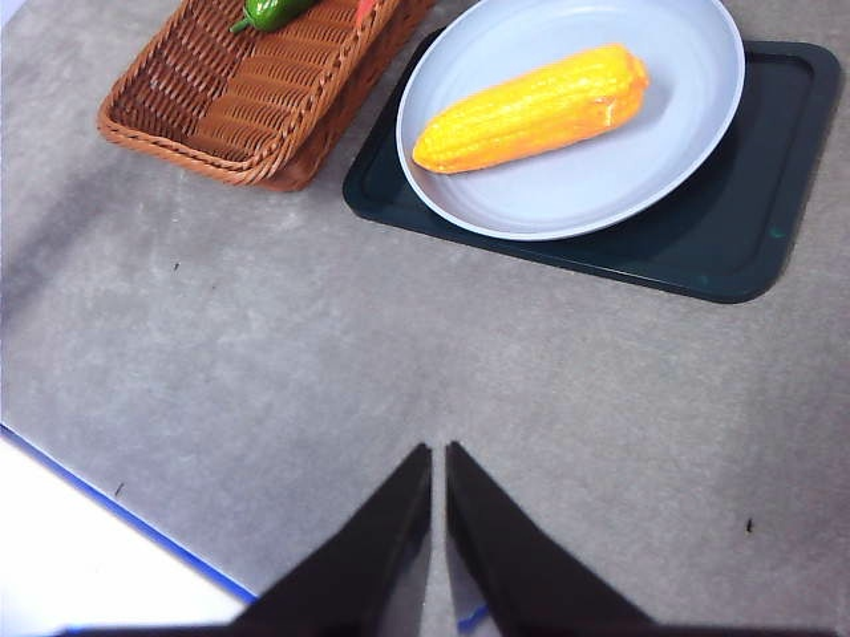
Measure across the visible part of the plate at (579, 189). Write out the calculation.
Physical size ≈ 19.2 cm
Edges: (397, 120), (731, 120)
Apparent size = 731 − 397 = 334 px
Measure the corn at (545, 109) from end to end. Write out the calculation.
Physical size ≈ 13.7 cm
Edges: (414, 160), (646, 71)
Apparent size = √((646 − 414)² + (160 − 71)²) = 248 px
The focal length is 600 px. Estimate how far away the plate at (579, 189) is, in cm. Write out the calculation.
Distance = focal length × physical size / apparent size = 600 × 19.2 / 334 = 34.5 cm
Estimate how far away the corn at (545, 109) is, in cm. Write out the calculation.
Distance = focal length × physical size / apparent size = 600 × 13.7 / 248 = 33.1 cm
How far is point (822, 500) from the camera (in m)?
0.248
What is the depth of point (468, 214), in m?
0.355
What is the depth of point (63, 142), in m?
0.580
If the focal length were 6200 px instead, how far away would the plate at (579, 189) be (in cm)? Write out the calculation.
Distance = focal length × physical size / apparent size = 6200 × 19.2 / 334 = 356.4 cm
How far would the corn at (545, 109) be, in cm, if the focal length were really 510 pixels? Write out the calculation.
Distance = focal length × physical size / apparent size = 510 × 13.7 / 248 = 28.2 cm
